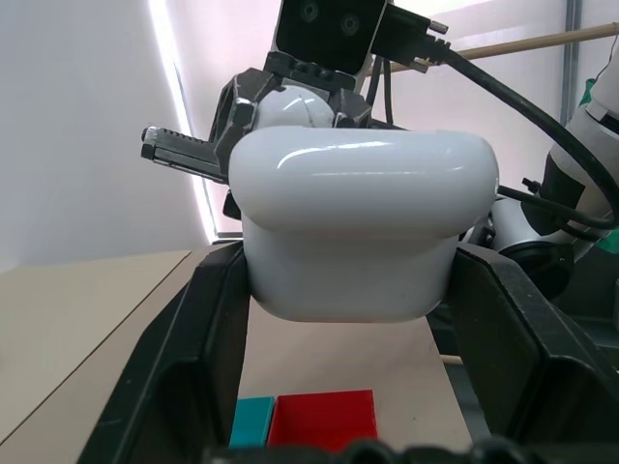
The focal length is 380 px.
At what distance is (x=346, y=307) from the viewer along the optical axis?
92mm

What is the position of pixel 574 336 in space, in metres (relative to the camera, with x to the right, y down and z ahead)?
(0.044, 0.017, 0.061)

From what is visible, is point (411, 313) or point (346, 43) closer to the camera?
point (411, 313)

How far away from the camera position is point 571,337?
6.1 cm

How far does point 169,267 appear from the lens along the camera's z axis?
66.4cm

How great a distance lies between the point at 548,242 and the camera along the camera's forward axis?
0.266 m

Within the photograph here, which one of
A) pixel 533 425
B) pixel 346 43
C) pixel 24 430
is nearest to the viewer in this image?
pixel 533 425

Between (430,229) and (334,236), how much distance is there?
1.9 centimetres

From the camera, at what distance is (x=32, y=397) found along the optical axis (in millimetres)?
368

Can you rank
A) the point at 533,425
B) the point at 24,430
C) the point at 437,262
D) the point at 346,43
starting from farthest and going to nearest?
the point at 24,430 > the point at 346,43 > the point at 437,262 > the point at 533,425

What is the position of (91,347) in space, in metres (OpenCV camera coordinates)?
(-0.256, 0.134, 0.442)

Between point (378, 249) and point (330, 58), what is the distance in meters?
0.108

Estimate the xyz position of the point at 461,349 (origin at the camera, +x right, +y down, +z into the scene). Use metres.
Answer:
(0.035, 0.026, 0.086)

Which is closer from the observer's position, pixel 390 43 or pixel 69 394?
pixel 390 43

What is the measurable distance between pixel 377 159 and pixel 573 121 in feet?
0.870

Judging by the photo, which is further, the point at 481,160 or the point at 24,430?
the point at 24,430

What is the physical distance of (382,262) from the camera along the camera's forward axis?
8.6cm

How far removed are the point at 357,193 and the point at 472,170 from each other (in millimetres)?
22

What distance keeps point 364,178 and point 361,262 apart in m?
0.023

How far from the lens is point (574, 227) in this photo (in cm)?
26.3

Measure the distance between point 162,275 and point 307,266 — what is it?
0.603 m

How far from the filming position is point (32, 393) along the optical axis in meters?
0.373

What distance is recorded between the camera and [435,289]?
0.291ft
